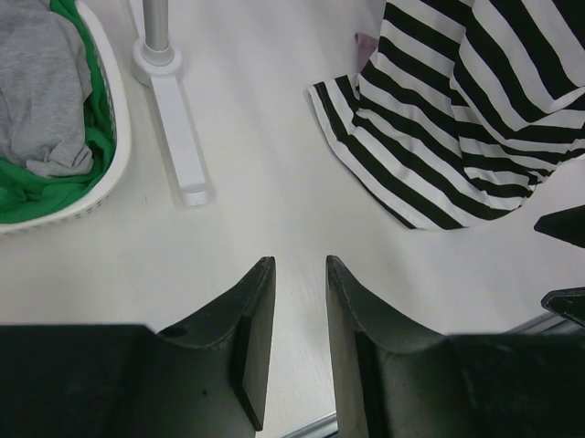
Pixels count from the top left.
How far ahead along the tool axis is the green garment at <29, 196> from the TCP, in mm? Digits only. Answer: 112
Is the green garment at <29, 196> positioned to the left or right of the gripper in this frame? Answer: left
